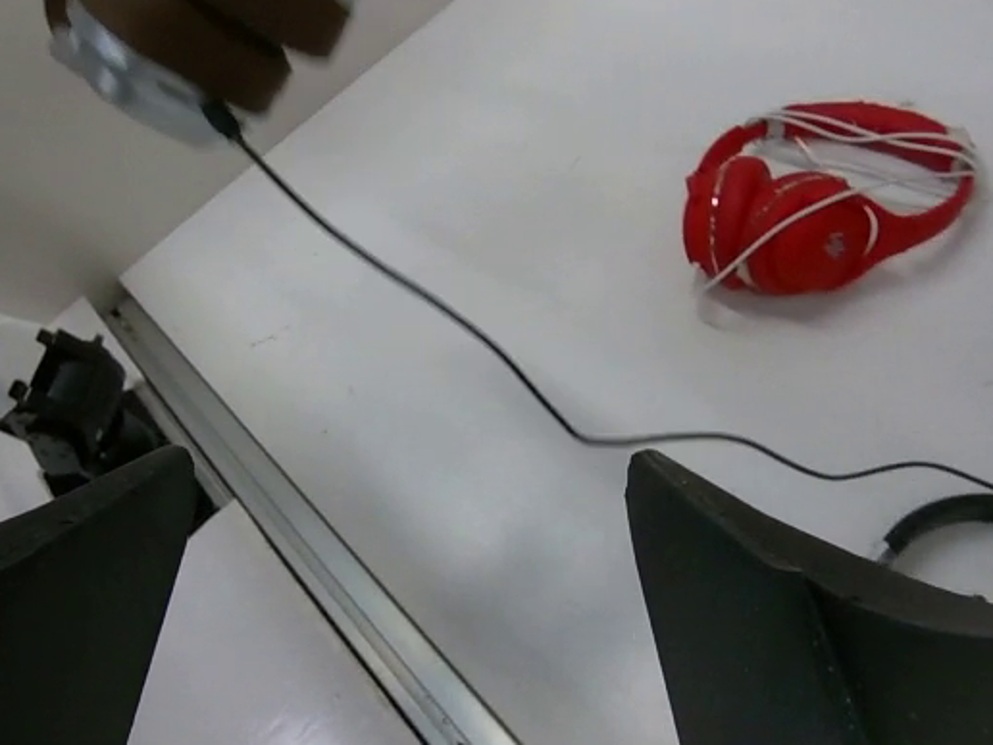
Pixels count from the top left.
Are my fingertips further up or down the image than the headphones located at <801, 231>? Down.
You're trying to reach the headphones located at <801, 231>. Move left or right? Right.
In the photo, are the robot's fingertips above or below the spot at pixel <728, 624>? Above.
